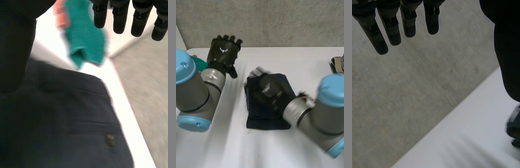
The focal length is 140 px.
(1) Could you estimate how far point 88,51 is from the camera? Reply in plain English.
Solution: Approximately 21.2in.
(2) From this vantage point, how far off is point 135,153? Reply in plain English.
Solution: Close to 17.4in.
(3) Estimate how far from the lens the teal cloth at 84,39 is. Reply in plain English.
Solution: It's roughly 19.9in from the lens.
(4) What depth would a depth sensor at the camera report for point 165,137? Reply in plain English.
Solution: Approximately 21.9in.
